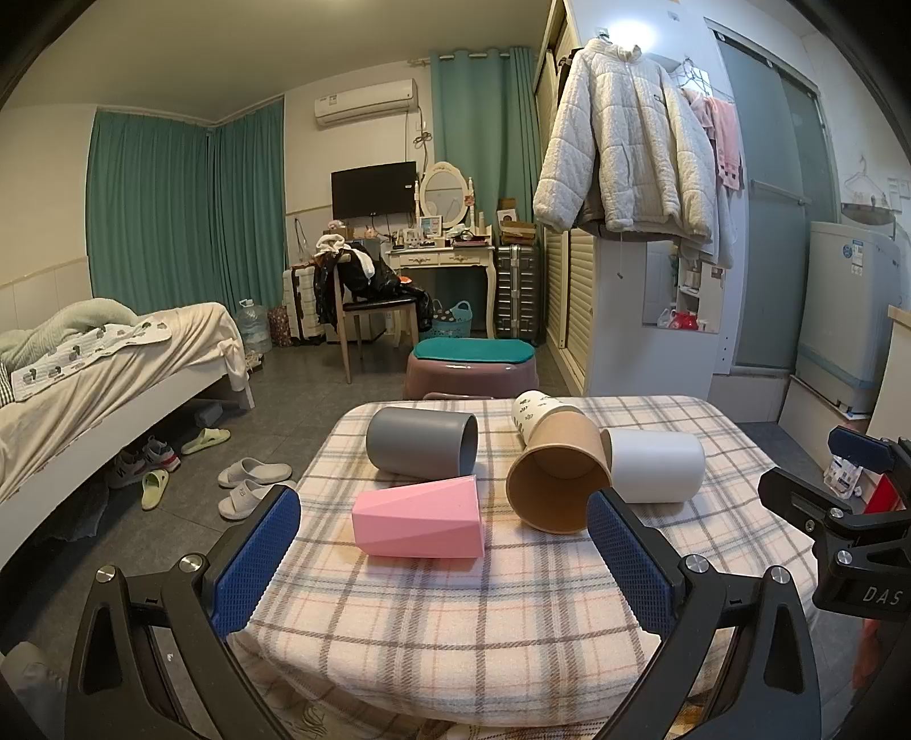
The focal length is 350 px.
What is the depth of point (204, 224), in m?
2.626
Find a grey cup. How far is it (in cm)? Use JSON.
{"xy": [419, 443], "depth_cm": 32.3}
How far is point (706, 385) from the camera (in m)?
1.202
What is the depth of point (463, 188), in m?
2.330
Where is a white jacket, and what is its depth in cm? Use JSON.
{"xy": [662, 173], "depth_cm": 76.6}
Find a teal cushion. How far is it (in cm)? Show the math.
Location: (438, 348)
Endpoints: (414, 348), (533, 352)
Size in the image = sqrt((533 - 414)**2 + (352 - 348)**2) = 119 px
Real size ~ 30.3 cm
Depth = focal length * real size / size in the image = 350 * 30.3 / 119 = 89.1 cm
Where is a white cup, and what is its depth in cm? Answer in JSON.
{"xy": [533, 407], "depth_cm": 36.3}
